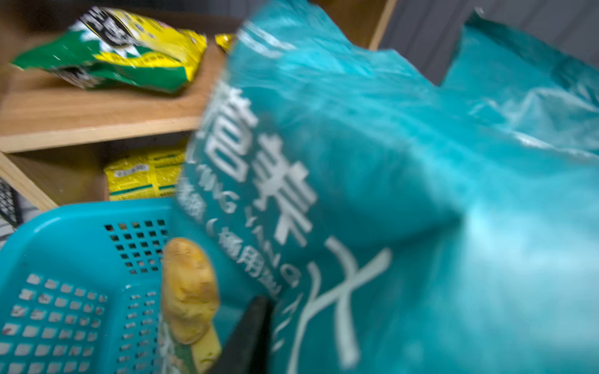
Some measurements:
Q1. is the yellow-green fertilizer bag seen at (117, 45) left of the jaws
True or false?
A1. True

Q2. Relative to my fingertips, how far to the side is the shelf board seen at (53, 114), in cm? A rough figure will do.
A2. Left 18 cm

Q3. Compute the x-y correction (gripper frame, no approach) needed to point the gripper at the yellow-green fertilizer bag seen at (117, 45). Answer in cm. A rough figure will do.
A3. Left 14 cm / up 11 cm

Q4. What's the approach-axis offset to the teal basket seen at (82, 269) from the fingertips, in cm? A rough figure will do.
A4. 8 cm

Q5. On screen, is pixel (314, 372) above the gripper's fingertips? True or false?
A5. False

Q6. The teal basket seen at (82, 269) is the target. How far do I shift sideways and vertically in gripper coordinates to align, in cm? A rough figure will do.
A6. Left 21 cm / down 7 cm

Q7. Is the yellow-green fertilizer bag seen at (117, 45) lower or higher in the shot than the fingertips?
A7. Higher

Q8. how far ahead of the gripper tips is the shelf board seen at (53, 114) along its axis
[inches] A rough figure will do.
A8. 4 in

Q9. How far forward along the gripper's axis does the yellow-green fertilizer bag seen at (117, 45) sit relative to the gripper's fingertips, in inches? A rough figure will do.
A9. 5 in

